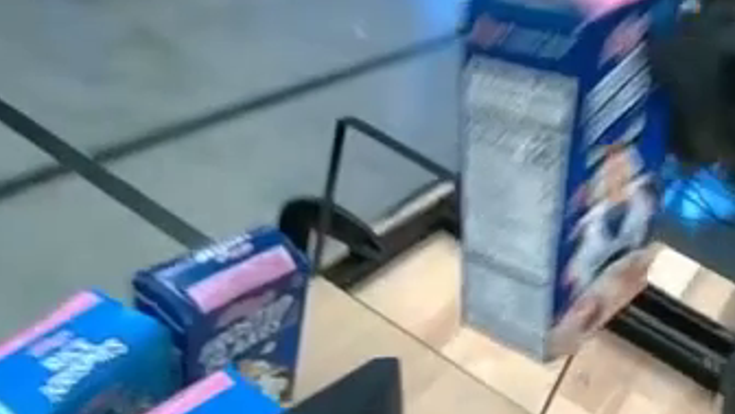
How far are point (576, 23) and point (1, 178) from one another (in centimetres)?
209.0

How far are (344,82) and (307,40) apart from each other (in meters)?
0.40

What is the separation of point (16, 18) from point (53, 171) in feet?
3.36

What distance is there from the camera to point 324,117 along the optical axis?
2692 mm

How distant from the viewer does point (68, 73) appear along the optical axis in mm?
2570

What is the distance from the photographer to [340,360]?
0.48 metres

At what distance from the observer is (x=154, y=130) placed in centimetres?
237.7

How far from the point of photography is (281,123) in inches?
101.54

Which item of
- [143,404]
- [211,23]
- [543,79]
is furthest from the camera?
[211,23]

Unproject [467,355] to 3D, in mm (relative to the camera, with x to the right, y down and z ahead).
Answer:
(80, 120, 558)

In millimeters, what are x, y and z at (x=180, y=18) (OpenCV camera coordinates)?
(-750, -771, 3181)

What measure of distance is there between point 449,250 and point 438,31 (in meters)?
3.20

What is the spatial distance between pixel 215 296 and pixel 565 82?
0.634 feet

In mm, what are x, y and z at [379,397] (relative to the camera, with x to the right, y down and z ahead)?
(2, 26, 95)

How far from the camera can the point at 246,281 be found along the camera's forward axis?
338 millimetres

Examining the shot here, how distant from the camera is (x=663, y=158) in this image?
0.26 meters

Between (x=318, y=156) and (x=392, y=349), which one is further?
(x=318, y=156)

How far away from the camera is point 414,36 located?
140.16 inches

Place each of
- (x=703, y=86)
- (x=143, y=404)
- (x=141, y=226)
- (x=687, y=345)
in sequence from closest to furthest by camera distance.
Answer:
(x=703, y=86) < (x=143, y=404) < (x=687, y=345) < (x=141, y=226)

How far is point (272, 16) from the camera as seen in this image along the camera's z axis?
134.79 inches

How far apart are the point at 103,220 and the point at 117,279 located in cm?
23.8

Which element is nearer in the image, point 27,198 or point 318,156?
point 27,198

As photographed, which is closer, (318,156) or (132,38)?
(318,156)
